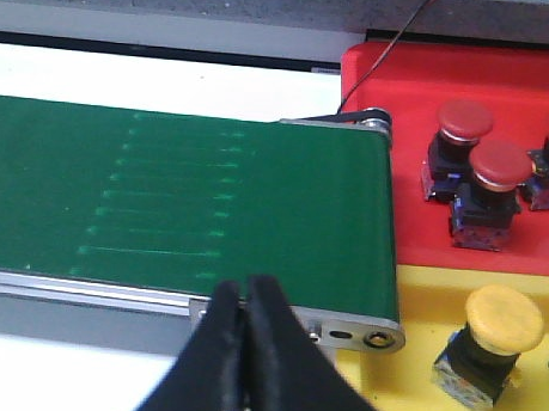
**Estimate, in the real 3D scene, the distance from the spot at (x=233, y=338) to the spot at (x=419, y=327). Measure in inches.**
Around 12.6 inches.

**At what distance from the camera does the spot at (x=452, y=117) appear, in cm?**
The depth is 41.7 centimeters.

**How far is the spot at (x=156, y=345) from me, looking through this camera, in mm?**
That's 372 millimeters.

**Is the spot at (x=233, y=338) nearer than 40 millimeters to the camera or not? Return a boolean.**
False

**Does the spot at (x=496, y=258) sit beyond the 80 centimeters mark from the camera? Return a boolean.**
False

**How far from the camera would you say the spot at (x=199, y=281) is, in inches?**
About 12.7 inches from the camera.

